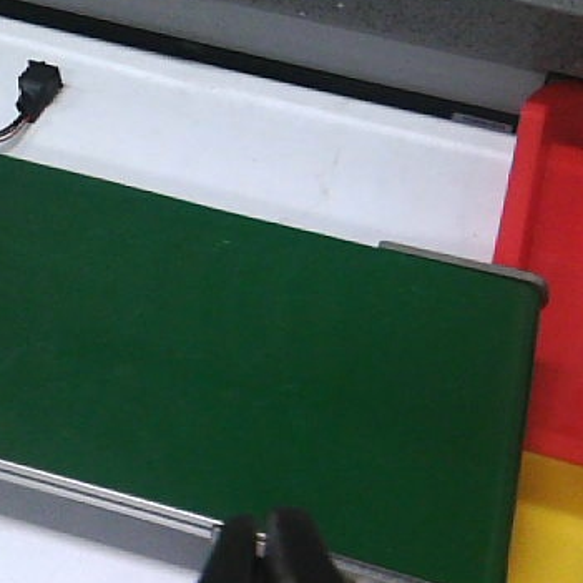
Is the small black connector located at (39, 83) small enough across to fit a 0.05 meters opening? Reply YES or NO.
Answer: YES
